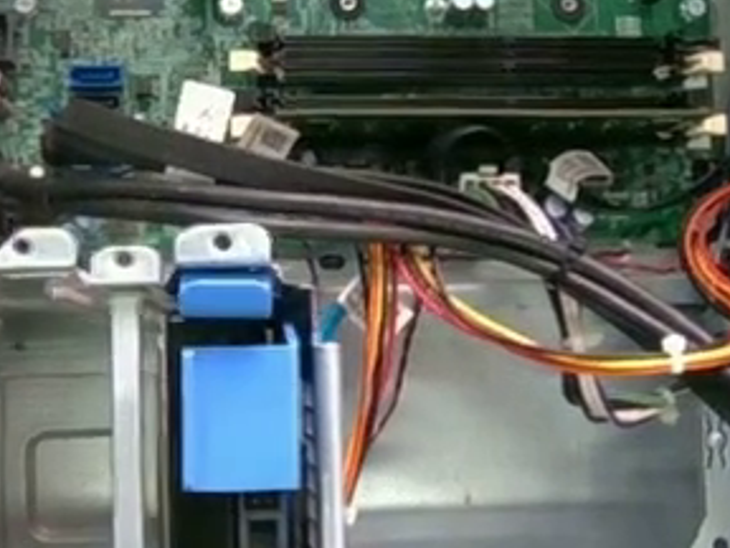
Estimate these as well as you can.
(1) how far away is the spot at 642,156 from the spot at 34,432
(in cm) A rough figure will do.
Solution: 22 centimetres
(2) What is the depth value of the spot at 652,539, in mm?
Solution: About 350 millimetres.
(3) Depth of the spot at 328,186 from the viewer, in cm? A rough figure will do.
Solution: The camera is 26 centimetres from the spot at 328,186.
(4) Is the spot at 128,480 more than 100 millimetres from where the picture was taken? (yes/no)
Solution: Yes.
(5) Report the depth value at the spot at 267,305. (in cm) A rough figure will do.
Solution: 18 centimetres.
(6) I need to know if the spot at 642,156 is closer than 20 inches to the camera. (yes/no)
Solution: Yes.
